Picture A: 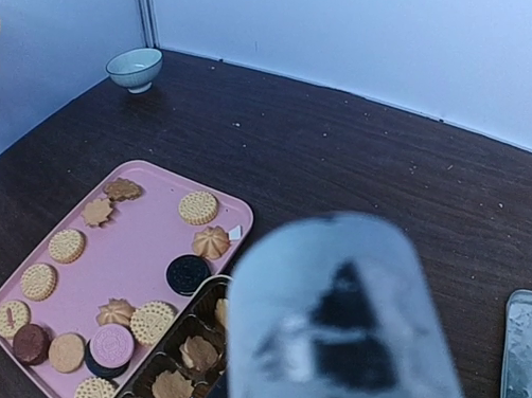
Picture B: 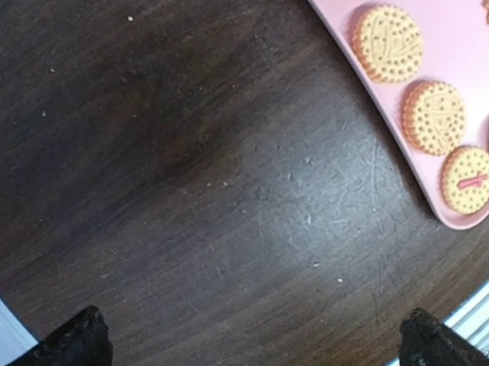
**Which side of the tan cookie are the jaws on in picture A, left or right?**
right

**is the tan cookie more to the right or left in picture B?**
right

